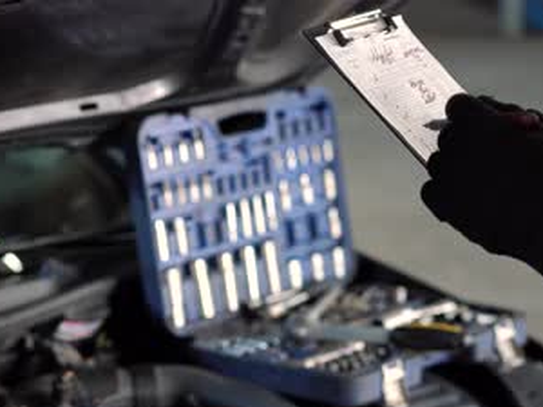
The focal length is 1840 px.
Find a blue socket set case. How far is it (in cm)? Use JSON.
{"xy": [265, 248], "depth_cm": 314.3}
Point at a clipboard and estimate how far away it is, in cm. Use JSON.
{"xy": [391, 75], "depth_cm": 217.8}
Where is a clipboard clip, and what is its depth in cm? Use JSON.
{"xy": [361, 26], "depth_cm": 221.3}
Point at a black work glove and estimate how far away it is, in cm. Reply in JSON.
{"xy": [509, 185], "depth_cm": 199.3}
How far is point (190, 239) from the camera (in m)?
3.027
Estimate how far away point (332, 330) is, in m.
2.949
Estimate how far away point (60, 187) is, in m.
3.147
